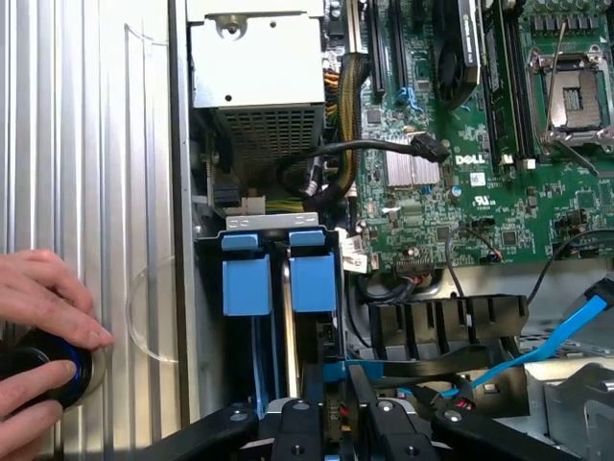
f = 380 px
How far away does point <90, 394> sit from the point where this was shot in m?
0.320 m.
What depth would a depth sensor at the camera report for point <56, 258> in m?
0.312 m.
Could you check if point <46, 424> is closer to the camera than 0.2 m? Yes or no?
No.
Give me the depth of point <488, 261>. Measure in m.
0.320 m.
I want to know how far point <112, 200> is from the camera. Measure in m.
0.343 m.
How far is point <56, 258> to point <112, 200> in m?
0.068 m.
